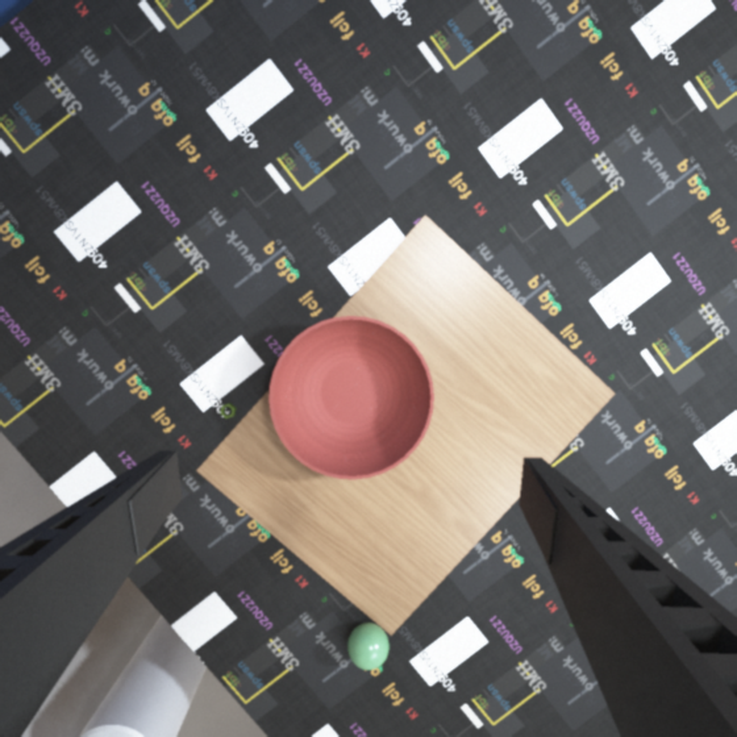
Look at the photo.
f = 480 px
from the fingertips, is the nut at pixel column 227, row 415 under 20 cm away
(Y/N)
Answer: N
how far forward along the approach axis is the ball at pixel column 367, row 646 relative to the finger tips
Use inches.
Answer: ~9.1 in
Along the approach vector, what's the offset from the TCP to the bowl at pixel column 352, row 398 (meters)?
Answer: ~0.311 m
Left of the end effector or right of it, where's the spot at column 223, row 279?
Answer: left
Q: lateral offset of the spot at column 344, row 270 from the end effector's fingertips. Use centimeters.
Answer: 2.9 cm left
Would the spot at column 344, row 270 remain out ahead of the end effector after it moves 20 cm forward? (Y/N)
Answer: Y
